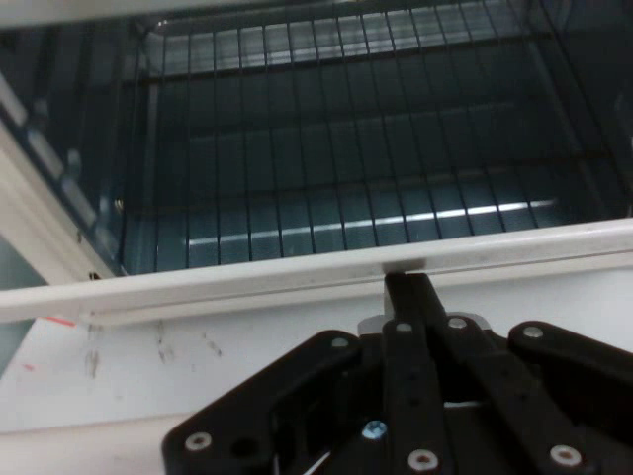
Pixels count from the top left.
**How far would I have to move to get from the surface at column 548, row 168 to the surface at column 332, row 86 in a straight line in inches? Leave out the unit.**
7.8

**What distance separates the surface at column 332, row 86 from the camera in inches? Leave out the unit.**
21.4

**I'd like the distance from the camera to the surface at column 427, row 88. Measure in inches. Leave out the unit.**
21.1

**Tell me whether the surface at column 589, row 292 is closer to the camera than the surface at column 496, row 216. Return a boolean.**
True

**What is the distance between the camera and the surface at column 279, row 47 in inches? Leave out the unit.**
22.4

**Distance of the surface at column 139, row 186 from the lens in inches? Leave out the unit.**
18.7

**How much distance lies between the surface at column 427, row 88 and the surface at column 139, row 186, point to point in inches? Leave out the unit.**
10.3

